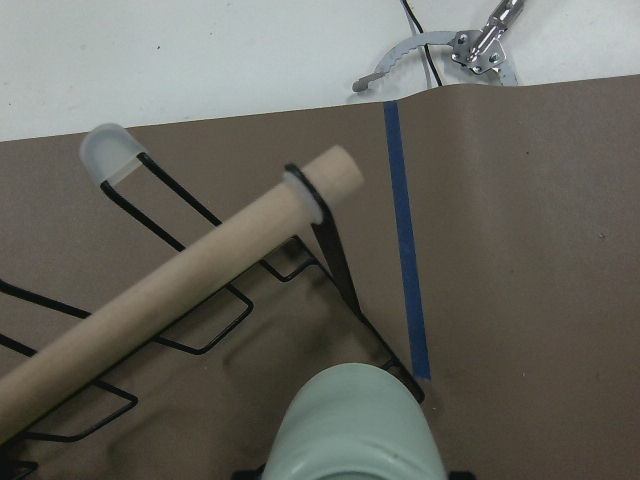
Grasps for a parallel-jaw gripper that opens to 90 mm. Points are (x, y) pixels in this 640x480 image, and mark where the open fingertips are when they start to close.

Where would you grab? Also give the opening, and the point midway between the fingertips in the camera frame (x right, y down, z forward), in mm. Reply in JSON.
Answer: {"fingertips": [[223, 296], [262, 315]], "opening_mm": 29, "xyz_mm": [-49, 40, 293]}

